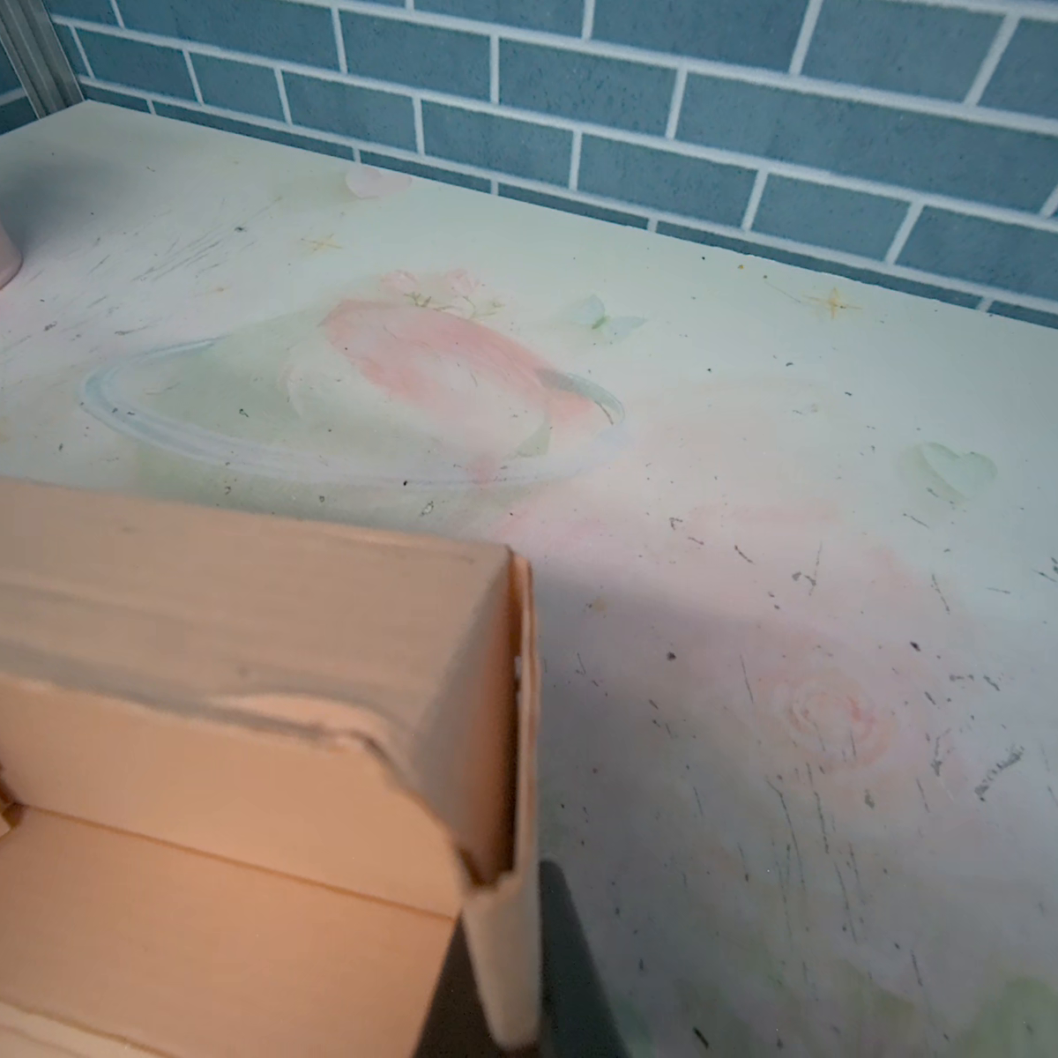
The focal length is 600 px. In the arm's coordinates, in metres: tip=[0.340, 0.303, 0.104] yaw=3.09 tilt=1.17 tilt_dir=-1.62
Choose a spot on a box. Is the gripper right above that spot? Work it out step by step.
Box: at (161, 915)
Going straight down, the gripper lands at: (505, 977)
Offset right in the picture ≈ -0.099 m
Offset up in the picture ≈ 0.011 m
Picture right, in the arm's axes = (cos(yaw), sin(yaw)) = (cos(3.09), sin(3.09)) = (-0.999, 0.052)
Picture up, in the arm's axes = (-sin(yaw), cos(yaw)) = (-0.052, -0.999)
Move = offset right × picture right + offset up × picture up = -0.099 × (-0.999, 0.052) + 0.011 × (-0.052, -0.999) = (0.098, -0.016) m
Goal = tip + move = (0.340, 0.303) + (0.098, -0.016) = (0.438, 0.287) m
Length of the move = √(0.098² + (-0.016)²) = 0.099 m
Lined up (within 0.02 m)? 0.099 ≥ 0.02, so no
